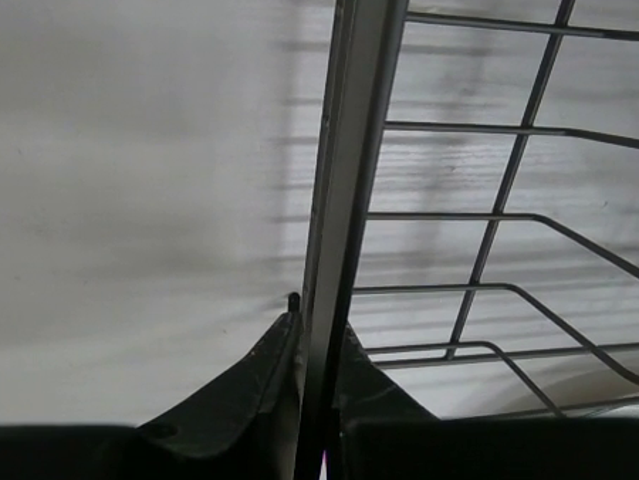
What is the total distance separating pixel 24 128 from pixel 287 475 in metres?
0.125

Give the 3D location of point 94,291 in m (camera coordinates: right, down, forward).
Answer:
(-0.080, 0.019, 0.199)

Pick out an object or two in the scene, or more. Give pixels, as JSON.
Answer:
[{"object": "upright rim wire", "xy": [358, 128]}]

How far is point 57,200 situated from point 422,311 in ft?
0.487

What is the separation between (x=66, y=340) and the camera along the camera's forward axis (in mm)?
209

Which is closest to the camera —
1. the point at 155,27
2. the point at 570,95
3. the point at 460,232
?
the point at 155,27

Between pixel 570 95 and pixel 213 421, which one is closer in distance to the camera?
pixel 213 421

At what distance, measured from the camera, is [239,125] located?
17.4 cm

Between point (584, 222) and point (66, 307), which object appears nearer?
point (66, 307)

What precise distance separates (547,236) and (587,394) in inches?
4.76

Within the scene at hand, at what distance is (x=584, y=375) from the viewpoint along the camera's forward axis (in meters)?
0.287

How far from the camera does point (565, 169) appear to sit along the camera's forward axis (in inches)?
8.29

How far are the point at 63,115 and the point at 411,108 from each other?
0.106 meters

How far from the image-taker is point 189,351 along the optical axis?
22.6 cm

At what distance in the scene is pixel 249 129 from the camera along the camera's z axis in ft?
0.577

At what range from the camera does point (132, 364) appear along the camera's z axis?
224 mm

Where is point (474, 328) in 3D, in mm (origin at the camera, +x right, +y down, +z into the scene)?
(72, 41, 254)

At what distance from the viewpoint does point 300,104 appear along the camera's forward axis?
6.86 inches
